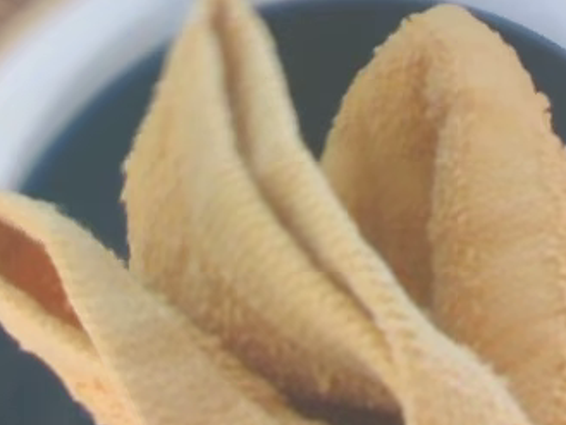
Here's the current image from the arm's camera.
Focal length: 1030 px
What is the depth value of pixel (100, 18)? ~0.286 meters.
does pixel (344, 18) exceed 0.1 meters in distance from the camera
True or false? True.
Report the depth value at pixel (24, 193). ~0.281 meters.
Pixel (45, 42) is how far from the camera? ~0.283 meters.
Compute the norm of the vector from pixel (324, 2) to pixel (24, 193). ~0.099 meters.
